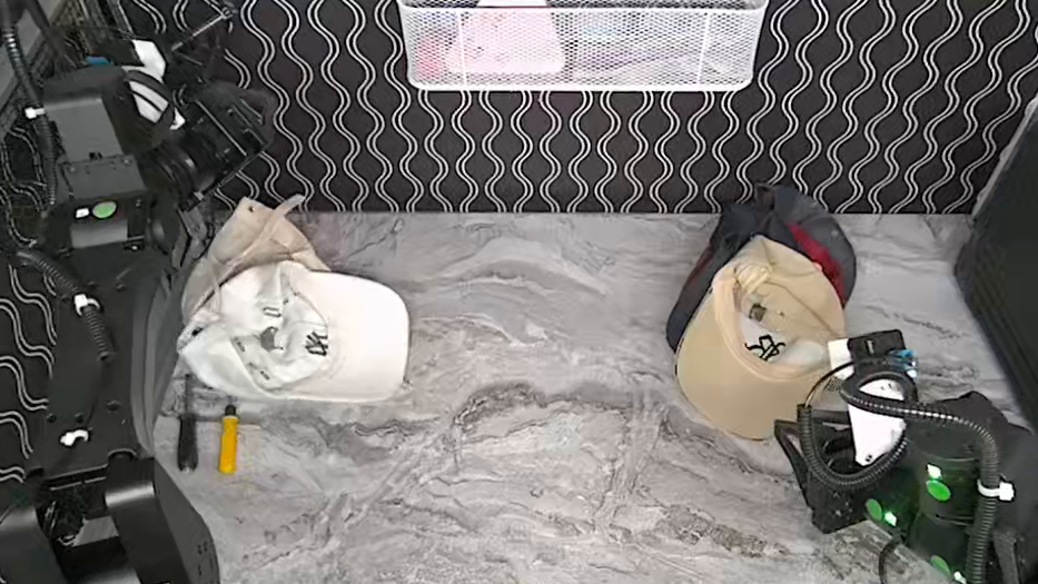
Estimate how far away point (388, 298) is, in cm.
105.3
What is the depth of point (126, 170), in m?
0.616
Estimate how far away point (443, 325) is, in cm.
110.6
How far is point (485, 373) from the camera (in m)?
1.064
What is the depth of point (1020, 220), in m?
0.982
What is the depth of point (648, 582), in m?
0.896
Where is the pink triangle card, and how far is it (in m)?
(488, 42), 0.893 m
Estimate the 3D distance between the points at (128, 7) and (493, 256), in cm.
55.1
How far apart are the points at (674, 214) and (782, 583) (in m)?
0.579
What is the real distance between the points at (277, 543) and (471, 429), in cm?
25.1
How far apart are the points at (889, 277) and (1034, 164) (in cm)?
26.2
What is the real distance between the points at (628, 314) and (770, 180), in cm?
30.9
